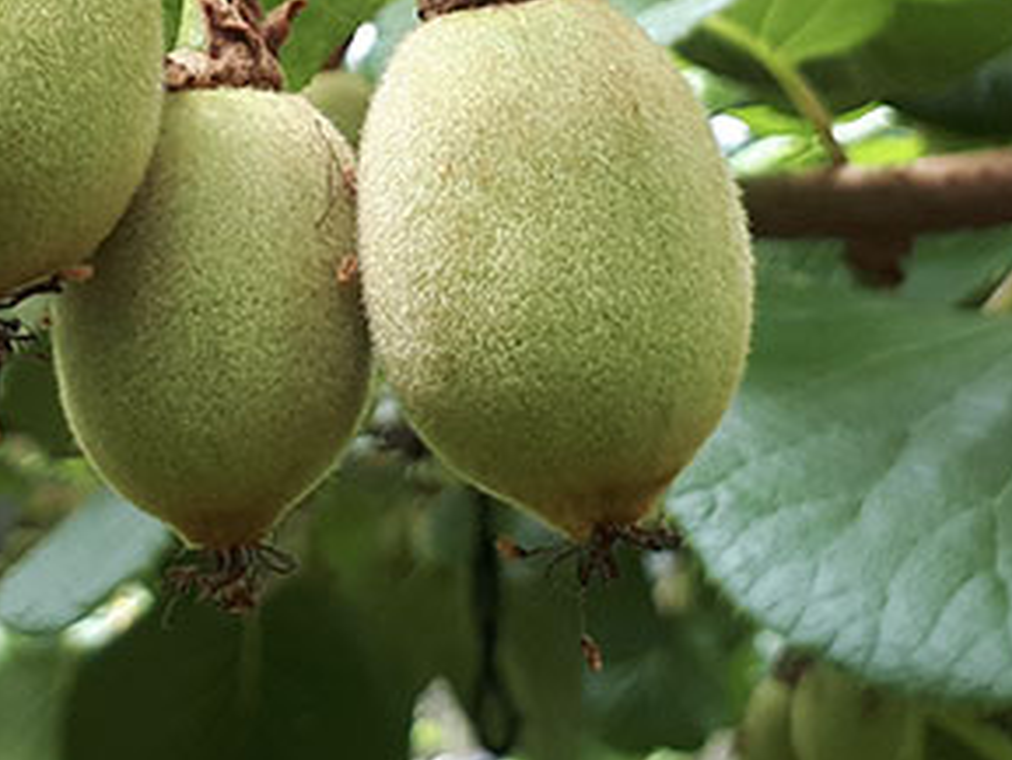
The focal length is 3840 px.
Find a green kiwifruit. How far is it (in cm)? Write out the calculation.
Location: (551, 257)
Endpoints: (502, 12), (607, 530)
Apparent span = sqrt((607 - 502)^2 + (530 - 12)^2) = 529 px
True span ≈ 5.5 cm
Depth = focal length * true span / apparent span = 3840 * 5.5 / 529 = 39.9 cm
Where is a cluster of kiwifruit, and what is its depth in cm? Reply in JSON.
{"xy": [474, 117], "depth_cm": 40.4}
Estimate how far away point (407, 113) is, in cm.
40.8
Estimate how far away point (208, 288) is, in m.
0.414
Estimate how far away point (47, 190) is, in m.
0.398
